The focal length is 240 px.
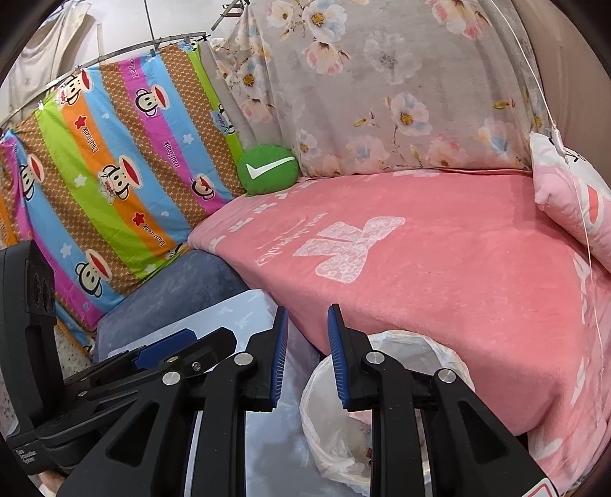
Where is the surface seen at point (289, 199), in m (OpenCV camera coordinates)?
(-0.081, -0.261, 1.050)

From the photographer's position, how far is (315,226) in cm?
73.0

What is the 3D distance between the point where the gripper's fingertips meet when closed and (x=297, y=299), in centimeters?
42.9

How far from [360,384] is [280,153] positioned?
135.7cm

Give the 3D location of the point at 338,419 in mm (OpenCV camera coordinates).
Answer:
(61, 321, 384)

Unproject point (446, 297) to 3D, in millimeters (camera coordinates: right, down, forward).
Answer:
(233, 67, 342)

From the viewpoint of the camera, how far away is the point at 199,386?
7.0cm

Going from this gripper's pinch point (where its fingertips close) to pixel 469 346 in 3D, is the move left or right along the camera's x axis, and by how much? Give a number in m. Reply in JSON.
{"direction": "right", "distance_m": 0.233}

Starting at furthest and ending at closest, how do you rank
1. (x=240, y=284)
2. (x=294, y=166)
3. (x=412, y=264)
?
(x=294, y=166)
(x=240, y=284)
(x=412, y=264)

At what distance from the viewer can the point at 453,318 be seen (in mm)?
306

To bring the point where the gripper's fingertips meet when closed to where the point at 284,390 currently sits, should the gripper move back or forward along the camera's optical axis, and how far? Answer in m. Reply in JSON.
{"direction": "forward", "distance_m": 0.218}

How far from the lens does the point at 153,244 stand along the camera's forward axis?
993mm

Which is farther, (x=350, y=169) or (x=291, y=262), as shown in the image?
(x=350, y=169)

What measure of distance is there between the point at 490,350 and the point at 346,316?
0.275 metres

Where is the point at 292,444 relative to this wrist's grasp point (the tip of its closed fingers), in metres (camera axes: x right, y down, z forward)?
(-0.022, 0.229, 0.128)

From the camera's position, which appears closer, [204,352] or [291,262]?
[204,352]

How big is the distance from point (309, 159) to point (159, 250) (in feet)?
2.969

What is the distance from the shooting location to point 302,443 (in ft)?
0.840

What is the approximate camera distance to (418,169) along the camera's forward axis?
33.26 inches

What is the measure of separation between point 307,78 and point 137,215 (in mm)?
996

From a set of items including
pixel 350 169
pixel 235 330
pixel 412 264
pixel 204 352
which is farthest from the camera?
pixel 350 169

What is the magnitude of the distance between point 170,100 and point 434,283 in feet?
4.485

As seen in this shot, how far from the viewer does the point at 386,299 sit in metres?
0.394

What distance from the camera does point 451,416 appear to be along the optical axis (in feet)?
0.160

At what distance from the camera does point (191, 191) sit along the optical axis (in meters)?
1.094

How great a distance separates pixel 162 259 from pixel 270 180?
2.381 feet

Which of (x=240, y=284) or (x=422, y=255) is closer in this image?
(x=422, y=255)
